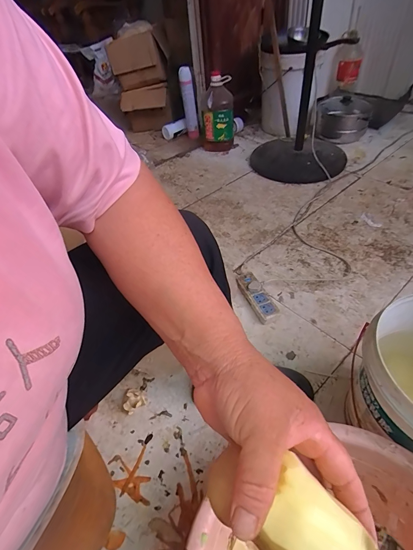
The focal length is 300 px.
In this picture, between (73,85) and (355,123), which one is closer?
(73,85)

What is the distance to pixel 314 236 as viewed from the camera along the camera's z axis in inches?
41.68

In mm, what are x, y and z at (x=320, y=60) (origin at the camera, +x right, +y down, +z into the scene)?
(572, -1078, 1524)

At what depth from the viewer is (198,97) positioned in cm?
170.5

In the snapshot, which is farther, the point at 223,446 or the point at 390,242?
the point at 390,242

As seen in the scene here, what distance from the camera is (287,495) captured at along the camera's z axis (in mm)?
180

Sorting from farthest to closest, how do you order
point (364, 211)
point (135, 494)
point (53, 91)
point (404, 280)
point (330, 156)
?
point (330, 156) → point (364, 211) → point (404, 280) → point (135, 494) → point (53, 91)

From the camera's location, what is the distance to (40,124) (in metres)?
0.20

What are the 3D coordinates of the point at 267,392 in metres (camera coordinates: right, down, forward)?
(0.039, 0.075, 0.193)

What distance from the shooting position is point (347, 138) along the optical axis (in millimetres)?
1625

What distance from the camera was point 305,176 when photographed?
4.271 feet

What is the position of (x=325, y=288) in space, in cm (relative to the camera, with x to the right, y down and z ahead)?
(34.7, 3.8, 88.6)

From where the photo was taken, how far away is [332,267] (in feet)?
3.08

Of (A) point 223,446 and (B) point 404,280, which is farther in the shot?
(B) point 404,280

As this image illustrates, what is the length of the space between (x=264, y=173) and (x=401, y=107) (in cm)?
104.9

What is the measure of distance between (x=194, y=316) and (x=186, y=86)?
1.75 meters

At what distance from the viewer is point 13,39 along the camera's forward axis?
0.18 metres

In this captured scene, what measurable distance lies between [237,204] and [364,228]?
19.08 inches

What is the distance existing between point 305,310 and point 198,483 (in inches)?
19.15

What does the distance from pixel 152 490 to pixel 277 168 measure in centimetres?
126.9

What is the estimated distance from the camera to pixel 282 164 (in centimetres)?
139.4

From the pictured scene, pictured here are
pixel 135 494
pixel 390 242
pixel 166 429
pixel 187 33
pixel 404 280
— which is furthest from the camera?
pixel 187 33

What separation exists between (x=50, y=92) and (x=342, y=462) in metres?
0.31
